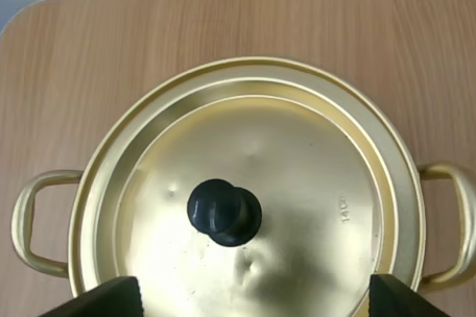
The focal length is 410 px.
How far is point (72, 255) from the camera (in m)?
0.195
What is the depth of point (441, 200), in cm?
24.7
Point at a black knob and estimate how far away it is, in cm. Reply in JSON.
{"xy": [224, 211], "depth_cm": 16.1}
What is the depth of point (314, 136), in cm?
19.5
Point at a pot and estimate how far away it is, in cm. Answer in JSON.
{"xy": [253, 189], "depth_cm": 18.8}
